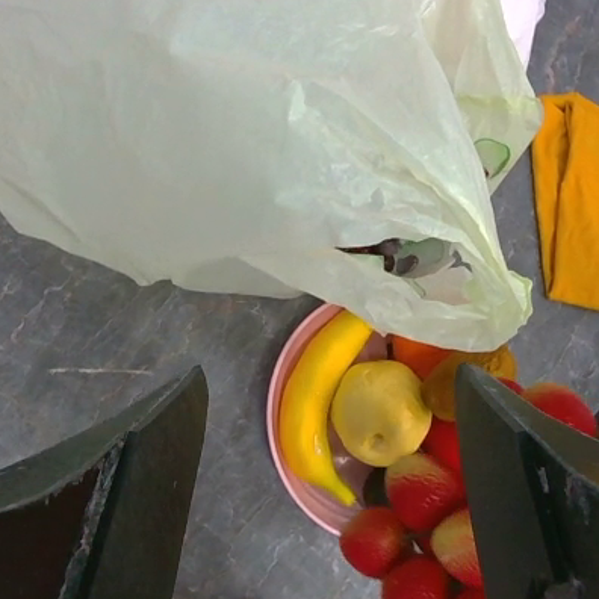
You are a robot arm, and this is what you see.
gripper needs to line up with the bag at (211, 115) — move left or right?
left
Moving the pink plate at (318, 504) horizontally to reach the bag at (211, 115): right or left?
left
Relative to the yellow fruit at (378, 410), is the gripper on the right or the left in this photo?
left
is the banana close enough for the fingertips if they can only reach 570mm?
yes
